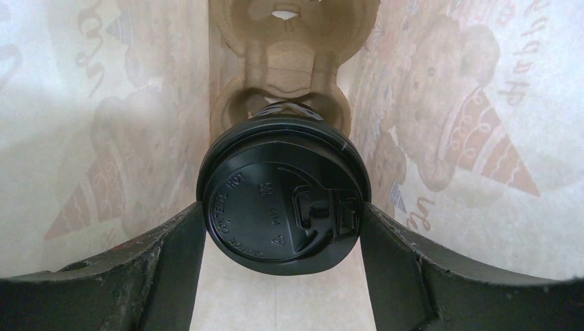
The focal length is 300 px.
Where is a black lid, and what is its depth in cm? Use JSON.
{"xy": [284, 189], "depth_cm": 13.1}
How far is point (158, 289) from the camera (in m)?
0.088
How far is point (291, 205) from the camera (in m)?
0.134
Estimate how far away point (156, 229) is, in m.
0.106
